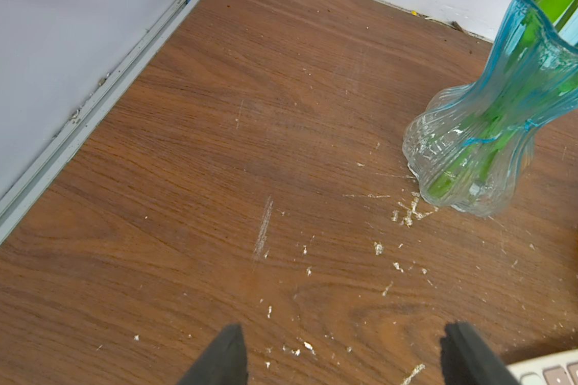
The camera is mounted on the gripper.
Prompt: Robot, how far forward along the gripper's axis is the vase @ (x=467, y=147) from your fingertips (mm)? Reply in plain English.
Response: Measured along the approach axis, the fingertips are short of the vase @ (x=467, y=147) by 186 mm.

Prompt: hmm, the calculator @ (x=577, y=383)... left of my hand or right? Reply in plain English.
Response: From the hand's current position, the calculator @ (x=577, y=383) is to the right.

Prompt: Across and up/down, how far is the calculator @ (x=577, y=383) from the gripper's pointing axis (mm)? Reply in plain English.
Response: The sideways and vertical offset from the gripper's axis to the calculator @ (x=577, y=383) is 184 mm to the right and 185 mm down.

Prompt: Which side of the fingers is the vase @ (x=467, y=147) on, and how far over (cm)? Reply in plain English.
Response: To line the gripper up with the vase @ (x=467, y=147), it needs to move 10.4 cm to the right.

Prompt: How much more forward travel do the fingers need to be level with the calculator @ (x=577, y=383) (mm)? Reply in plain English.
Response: Projected onto the approach axis, the distance from the fingertips to the calculator @ (x=577, y=383) comes to 97 mm.

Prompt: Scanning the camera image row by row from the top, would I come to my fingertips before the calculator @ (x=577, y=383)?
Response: Yes.

